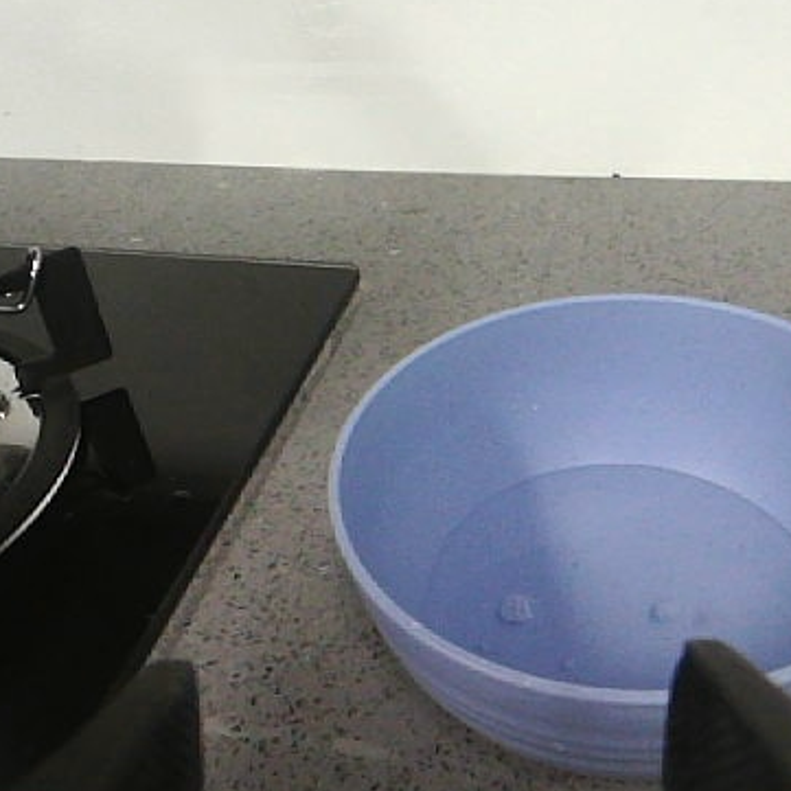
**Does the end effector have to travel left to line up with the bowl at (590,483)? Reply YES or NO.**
NO

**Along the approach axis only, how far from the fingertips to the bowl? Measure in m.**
0.212 m

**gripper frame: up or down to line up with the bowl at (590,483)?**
down

